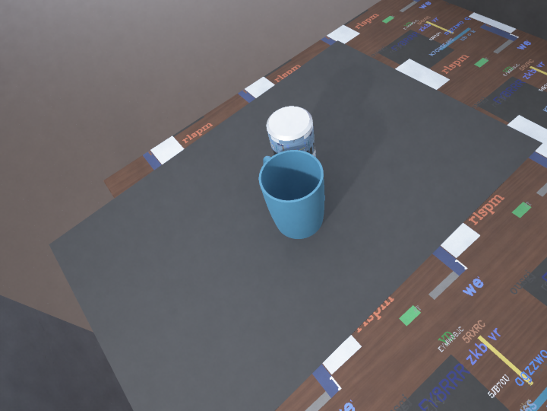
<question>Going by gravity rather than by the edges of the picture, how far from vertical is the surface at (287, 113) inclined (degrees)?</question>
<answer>approx. 90°</answer>
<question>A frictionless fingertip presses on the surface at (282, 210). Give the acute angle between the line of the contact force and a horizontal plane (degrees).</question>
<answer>approx. 1°</answer>
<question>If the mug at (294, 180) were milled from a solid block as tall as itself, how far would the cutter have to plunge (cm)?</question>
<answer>approx. 10.9cm</answer>
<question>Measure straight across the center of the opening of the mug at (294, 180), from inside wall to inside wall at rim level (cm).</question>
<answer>approx. 7.9cm</answer>
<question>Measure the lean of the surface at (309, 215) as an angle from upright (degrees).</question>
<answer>approx. 2°</answer>
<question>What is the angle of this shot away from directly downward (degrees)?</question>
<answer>approx. 33°</answer>
